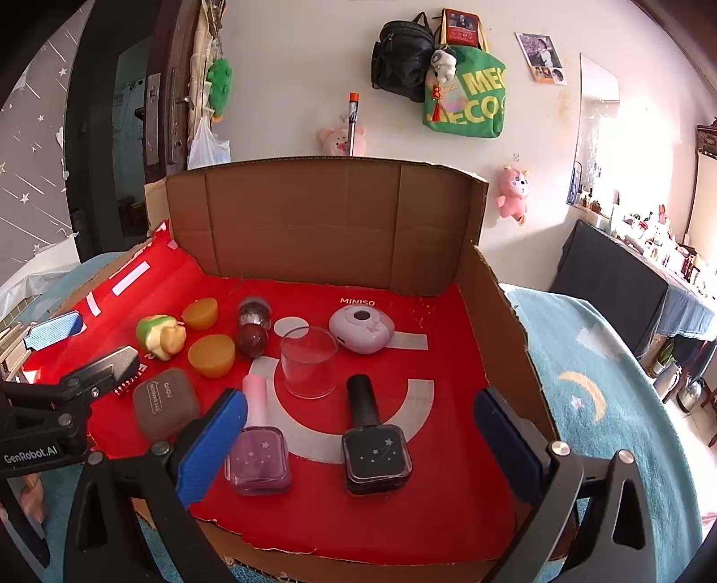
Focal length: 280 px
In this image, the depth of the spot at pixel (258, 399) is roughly fifteen centimetres.
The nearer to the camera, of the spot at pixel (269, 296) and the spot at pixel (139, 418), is the spot at pixel (139, 418).
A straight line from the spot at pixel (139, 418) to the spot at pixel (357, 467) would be fourteen centimetres long.
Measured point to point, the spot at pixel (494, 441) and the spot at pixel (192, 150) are ninety-one centimetres apart.
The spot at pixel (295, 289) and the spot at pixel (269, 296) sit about three centimetres from each other.
